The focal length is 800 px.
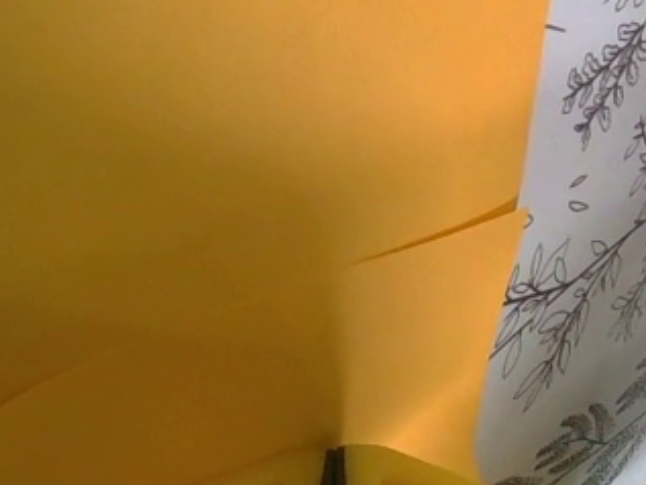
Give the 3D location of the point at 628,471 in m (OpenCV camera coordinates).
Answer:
(0.068, 0.051, 0.180)

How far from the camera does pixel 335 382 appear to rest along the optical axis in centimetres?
8.9

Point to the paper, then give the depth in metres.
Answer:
[106, 45], 0.055 metres

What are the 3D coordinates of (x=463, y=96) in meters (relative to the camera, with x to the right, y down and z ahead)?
(0.015, -0.016, 0.084)

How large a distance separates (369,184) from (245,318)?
1.8 cm

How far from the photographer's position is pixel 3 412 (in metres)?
0.06

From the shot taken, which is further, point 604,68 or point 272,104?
point 604,68

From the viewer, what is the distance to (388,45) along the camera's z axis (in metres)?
0.07

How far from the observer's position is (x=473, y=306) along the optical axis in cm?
10.4

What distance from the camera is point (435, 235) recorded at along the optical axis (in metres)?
0.09

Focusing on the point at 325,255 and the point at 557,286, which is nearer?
the point at 325,255

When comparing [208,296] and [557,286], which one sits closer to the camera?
[208,296]

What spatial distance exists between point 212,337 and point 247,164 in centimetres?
1.7

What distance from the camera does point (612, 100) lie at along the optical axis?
10.8 centimetres

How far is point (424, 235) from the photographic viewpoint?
90mm

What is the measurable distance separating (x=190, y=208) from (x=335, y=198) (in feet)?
0.05

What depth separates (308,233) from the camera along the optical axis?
7.7 cm

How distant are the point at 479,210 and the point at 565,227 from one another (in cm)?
2.3
